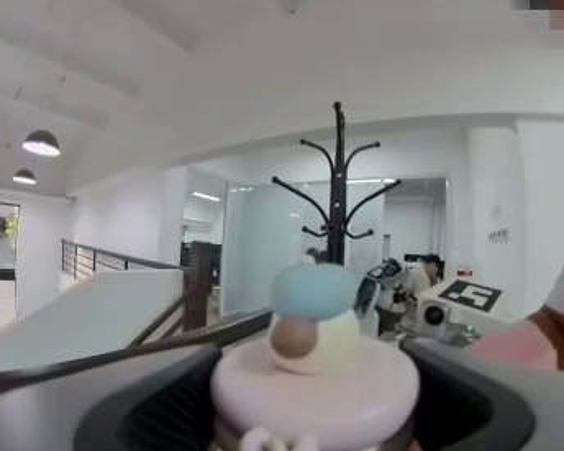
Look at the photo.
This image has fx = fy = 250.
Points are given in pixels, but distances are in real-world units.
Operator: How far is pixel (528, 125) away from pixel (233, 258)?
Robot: distance from pixel (528, 125) to pixel (233, 258) is roughly 4.216 m
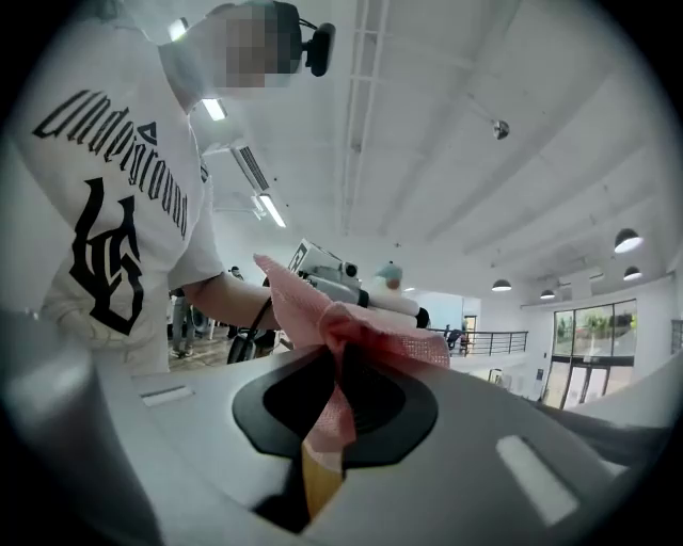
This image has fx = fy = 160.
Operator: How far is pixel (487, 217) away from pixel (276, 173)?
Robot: distance from pixel (487, 217) to pixel (276, 173) is roughly 4.694 m
